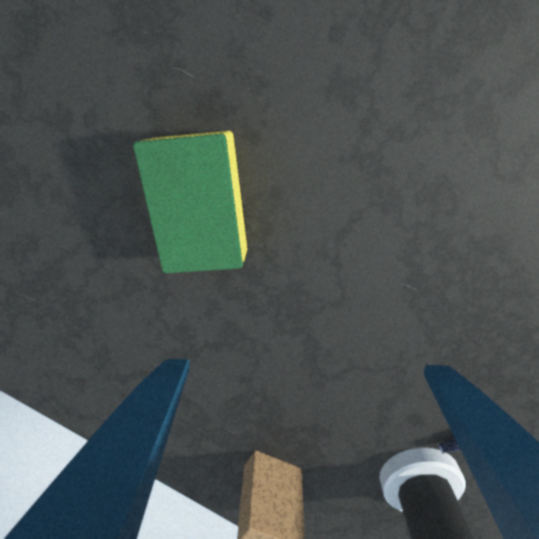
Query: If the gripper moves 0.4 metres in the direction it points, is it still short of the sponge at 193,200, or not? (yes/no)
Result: no
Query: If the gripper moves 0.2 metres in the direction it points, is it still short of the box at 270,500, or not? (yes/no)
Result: no
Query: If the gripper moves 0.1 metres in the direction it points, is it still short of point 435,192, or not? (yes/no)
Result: yes
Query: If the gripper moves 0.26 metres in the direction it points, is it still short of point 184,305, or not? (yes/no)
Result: no
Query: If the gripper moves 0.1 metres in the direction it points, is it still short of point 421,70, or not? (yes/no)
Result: yes
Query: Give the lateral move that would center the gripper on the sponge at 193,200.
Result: Close to 0.07 metres left.
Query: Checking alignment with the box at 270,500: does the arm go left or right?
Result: Looks like left.
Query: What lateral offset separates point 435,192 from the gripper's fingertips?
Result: For point 435,192: 0.12 metres right.
